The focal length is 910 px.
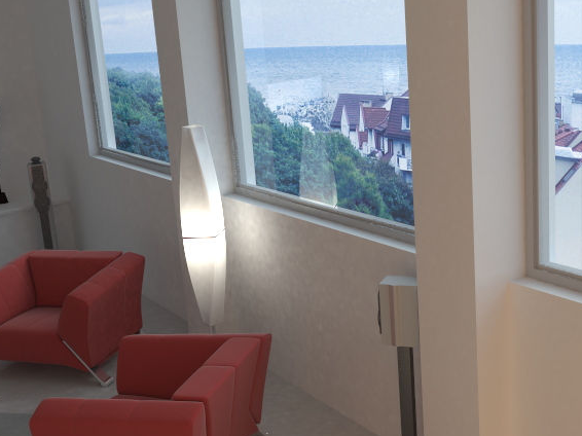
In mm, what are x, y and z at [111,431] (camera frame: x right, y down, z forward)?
(-861, 1025, 4309)

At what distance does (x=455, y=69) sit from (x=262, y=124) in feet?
7.64

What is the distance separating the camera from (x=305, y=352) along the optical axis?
5.94m

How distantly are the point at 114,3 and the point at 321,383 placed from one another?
3.98 m

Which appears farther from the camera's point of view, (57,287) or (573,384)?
(57,287)

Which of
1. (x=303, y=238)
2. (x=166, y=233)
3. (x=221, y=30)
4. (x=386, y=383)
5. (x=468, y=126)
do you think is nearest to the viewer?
(x=468, y=126)

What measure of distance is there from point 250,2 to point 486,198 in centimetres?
255

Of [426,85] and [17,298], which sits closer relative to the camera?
[426,85]

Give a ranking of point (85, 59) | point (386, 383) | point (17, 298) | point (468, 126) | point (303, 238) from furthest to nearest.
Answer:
1. point (85, 59)
2. point (17, 298)
3. point (303, 238)
4. point (386, 383)
5. point (468, 126)

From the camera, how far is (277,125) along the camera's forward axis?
5.95 m

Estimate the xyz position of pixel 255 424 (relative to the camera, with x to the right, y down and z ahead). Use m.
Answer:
(-0.20, 1.18, 5.20)

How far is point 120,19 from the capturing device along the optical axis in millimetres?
7858

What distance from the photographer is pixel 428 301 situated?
4.42 metres

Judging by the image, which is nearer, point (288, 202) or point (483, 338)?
point (483, 338)

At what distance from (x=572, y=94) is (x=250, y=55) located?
2.67m

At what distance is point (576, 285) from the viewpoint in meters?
4.02

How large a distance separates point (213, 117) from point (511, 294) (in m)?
2.88

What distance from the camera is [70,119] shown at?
361 inches

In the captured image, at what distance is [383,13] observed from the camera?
4823 millimetres

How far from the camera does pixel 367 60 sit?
197 inches

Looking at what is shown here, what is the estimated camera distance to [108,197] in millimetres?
8643

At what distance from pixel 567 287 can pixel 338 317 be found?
1.73 meters

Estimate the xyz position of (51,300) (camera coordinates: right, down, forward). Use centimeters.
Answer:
(-187, 65, 702)
